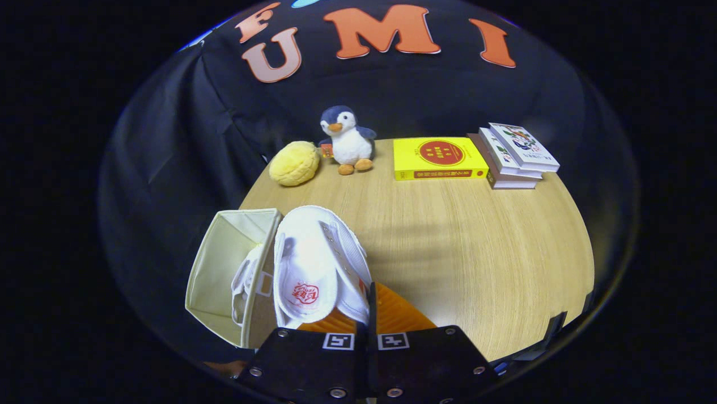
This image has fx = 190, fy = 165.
Between the yellow plush seen at [294, 162] and the surface at [296, 283], which is nearer the lens? the surface at [296, 283]
Estimate the camera's range to the yellow book seen at [437, 158]. In mm, please. approx. 453 mm
In terms of distance from the camera, does the surface at [317, 185] exceed the box seen at [224, 264]? (yes/no) yes
depth of the penguin toy seen at [347, 139]
In mm, please. approx. 486 mm
At what distance from the camera does the surface at [461, 322] appear (mm)? approx. 217 mm
